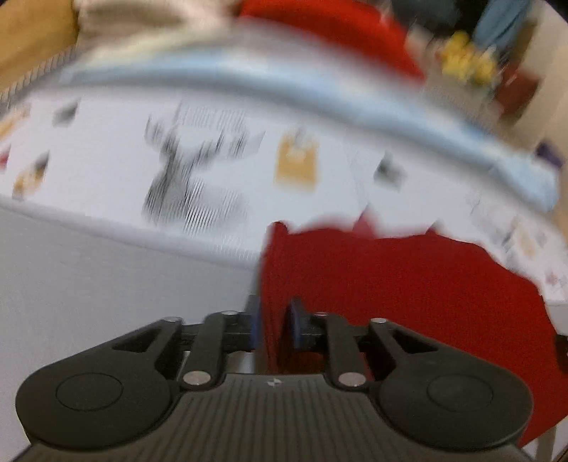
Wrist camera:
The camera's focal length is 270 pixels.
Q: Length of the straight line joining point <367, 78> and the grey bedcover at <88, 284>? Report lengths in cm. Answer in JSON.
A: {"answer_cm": 77.5}
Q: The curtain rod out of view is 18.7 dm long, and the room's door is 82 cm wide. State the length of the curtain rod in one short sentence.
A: The curtain rod is 18.7 dm long.
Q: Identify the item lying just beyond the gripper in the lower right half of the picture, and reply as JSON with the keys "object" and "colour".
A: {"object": "cloth", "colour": "red"}
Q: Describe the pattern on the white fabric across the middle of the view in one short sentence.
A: It has scattered grey and yellow printed motifs on a white background.
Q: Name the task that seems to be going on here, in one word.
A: Folding
